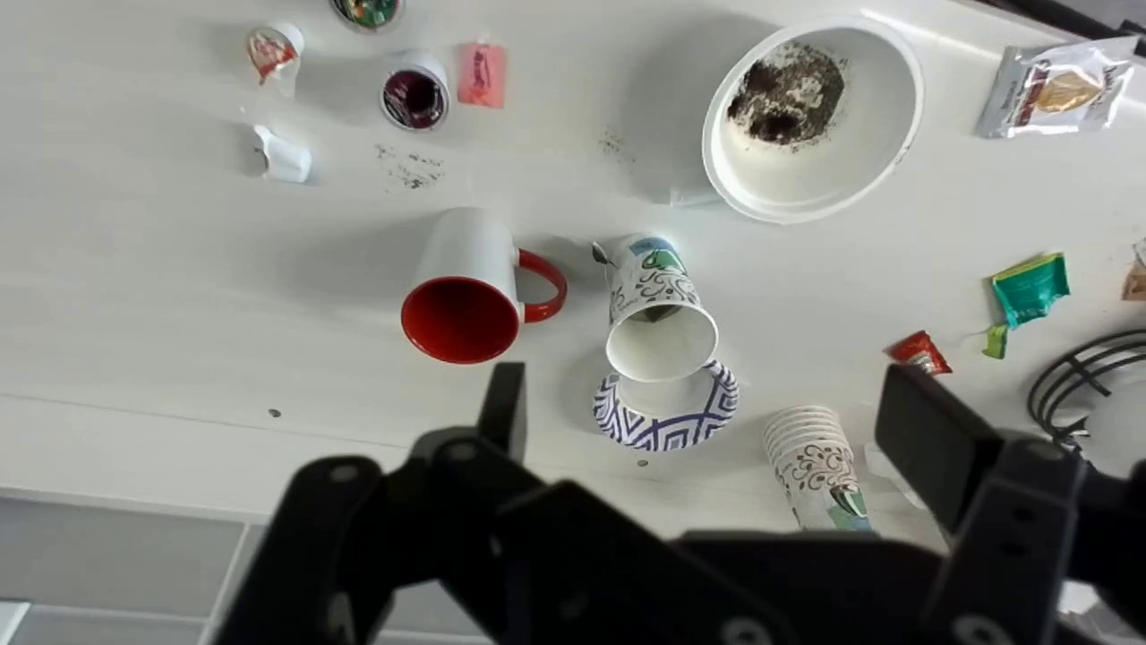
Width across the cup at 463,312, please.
It measures about 0.094 m.
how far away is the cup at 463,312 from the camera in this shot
I'd estimate 0.551 m.
